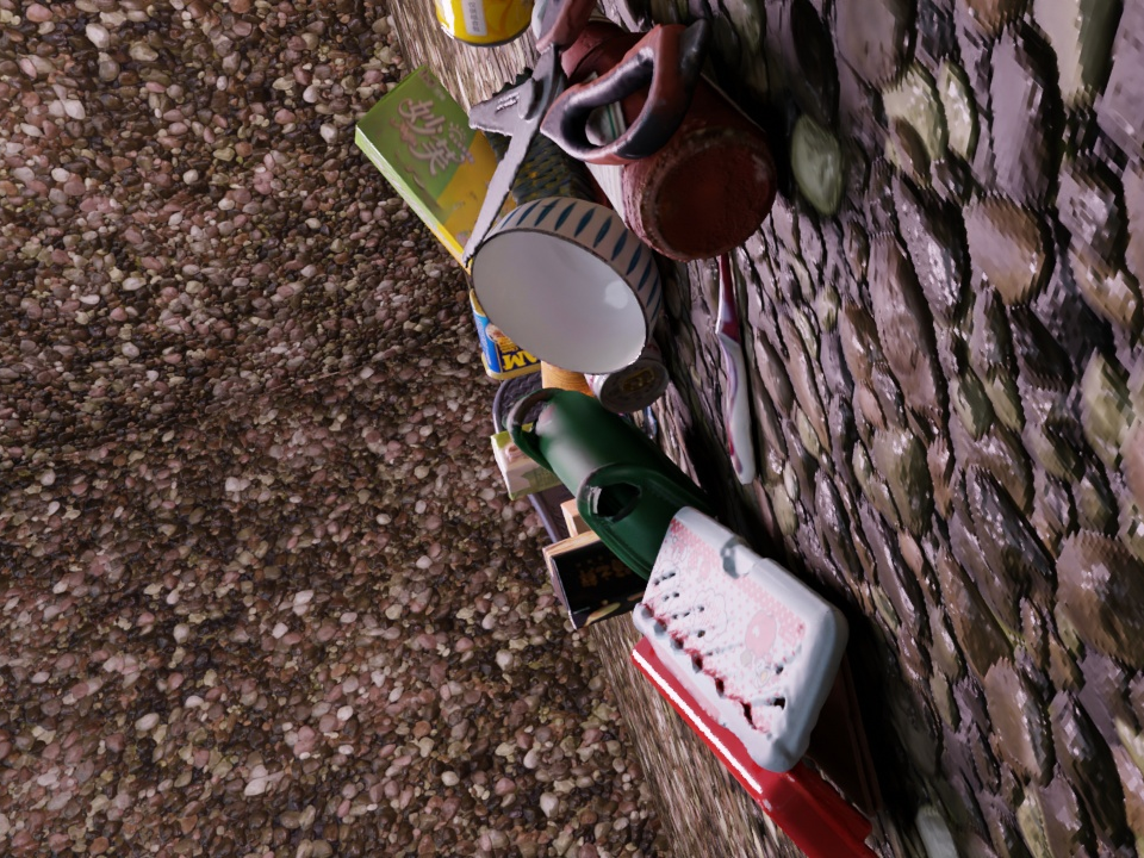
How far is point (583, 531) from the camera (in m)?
0.982
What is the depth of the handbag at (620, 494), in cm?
71.7
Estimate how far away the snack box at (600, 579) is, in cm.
80.9
